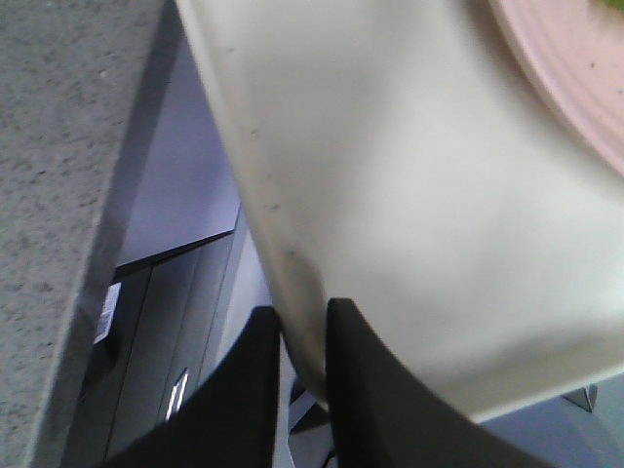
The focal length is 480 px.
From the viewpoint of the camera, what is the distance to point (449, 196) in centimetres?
13.6

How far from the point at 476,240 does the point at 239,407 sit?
0.292 feet

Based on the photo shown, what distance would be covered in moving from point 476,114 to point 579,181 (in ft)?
0.115

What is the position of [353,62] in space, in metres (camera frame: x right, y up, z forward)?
(0.015, 0.043, 0.137)

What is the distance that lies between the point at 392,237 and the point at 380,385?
0.060 metres

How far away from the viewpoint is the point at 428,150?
0.450ft

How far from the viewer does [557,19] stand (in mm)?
140

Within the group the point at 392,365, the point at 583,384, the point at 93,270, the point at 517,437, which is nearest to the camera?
the point at 392,365

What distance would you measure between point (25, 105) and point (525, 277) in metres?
0.197

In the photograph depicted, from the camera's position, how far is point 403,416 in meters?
0.071

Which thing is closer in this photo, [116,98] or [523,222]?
[523,222]

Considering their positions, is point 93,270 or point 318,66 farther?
point 93,270

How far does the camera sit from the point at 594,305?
13.5 centimetres

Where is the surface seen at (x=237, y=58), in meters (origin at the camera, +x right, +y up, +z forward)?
(-0.017, 0.043, 0.134)

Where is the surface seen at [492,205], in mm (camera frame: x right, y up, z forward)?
(55, 2, 137)

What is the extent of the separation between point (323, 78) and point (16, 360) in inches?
6.38

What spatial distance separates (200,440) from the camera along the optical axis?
0.064 metres

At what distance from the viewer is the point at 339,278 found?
13.3cm

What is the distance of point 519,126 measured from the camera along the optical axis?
0.138 metres

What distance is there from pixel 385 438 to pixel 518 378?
8.2cm

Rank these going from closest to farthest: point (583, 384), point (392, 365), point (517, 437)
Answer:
point (392, 365) → point (583, 384) → point (517, 437)

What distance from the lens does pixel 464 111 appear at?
138mm
